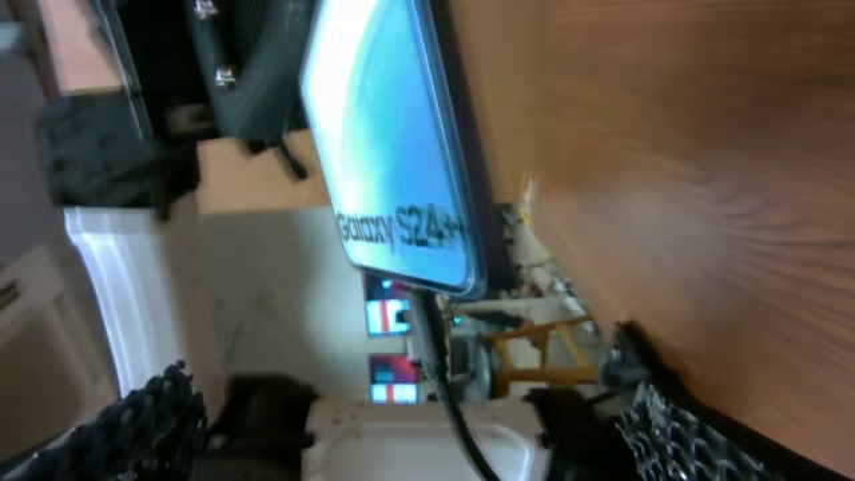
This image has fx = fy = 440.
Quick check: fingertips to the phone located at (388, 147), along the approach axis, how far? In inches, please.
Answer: 0.8in
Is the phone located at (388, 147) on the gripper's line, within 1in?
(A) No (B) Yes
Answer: (A)
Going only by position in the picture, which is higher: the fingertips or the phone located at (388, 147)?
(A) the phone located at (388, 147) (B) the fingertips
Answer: (A)
